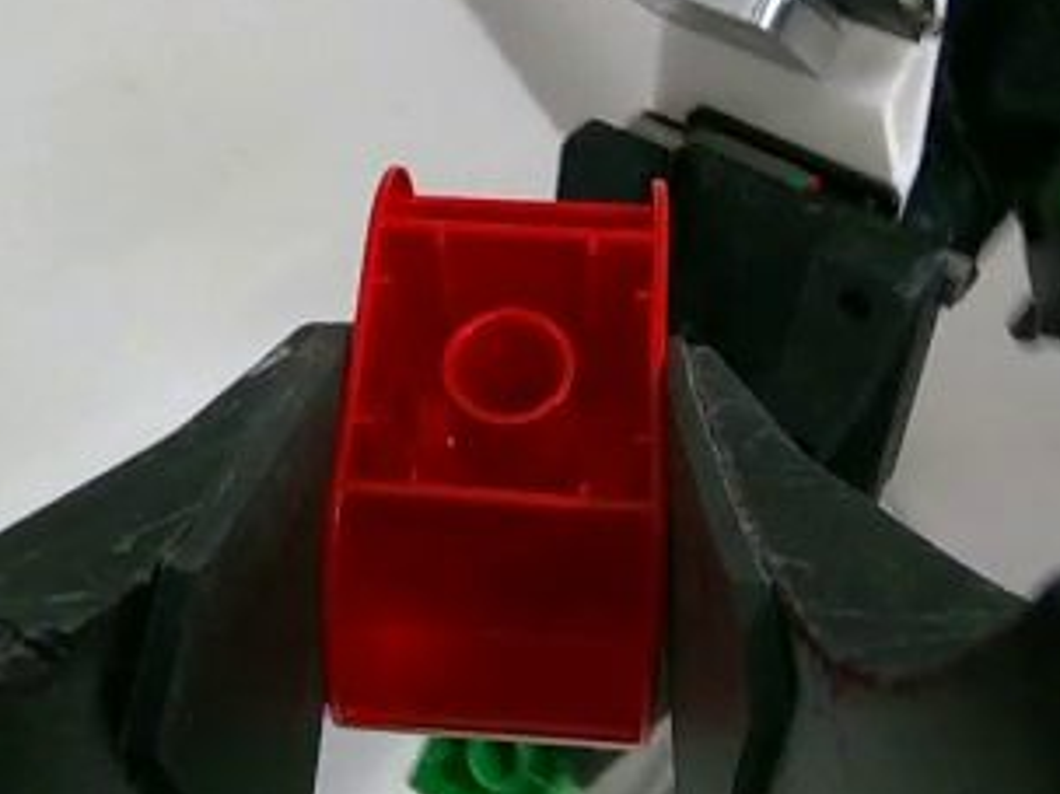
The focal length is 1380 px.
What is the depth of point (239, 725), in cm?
10.0
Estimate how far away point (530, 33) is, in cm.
97.8
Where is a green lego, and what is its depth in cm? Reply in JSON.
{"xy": [512, 792], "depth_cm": 28.4}
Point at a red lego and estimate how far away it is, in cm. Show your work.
Location: (498, 477)
Edges: (484, 733), (520, 199)
Size in pixels = √((520 - 484)² + (733 - 199)²) = 535 px
Real size ≈ 5.5 cm
Distance = focal length × real size / size in pixels = 1380 × 5.5 / 535 = 14.2 cm
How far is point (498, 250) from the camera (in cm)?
14.8
